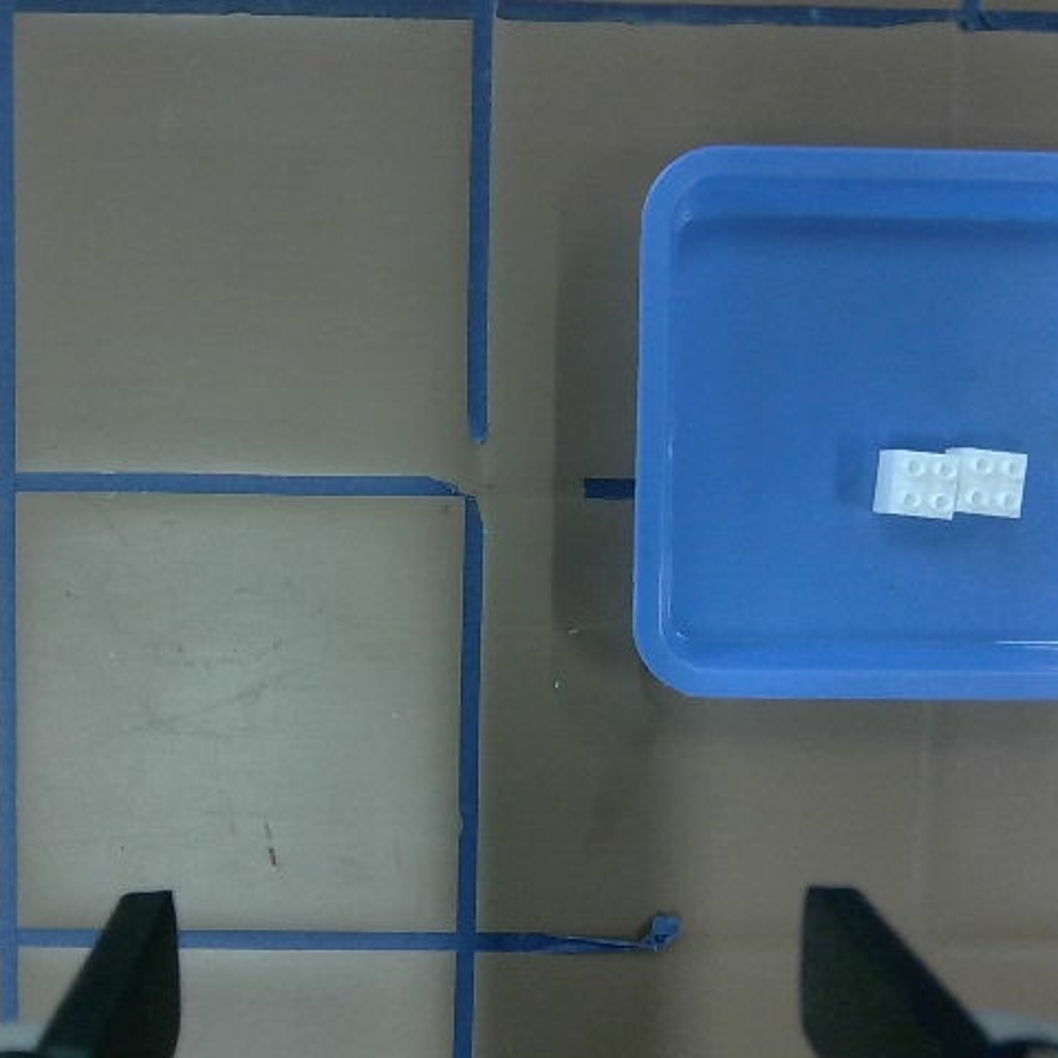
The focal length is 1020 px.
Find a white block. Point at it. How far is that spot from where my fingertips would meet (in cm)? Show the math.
Where the fingertips would meet: at (495, 899), depth: about 16.0 cm
White block: at (918, 483), depth: about 50.4 cm
Ahead = object depth - fingertip depth = 50.4 - 16.0 = 34.4 cm
Right of the fingertips: about 23.5 cm
Down from the fingertips: about -8.2 cm
Distance = sqrt(ahead^2 + right^2 + down^2) = sqrt(34.4^2 + 23.5^2 + (-8.2)^2) = 42.5 cm
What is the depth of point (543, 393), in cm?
52.0
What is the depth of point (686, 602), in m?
0.526
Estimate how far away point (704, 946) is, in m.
0.537
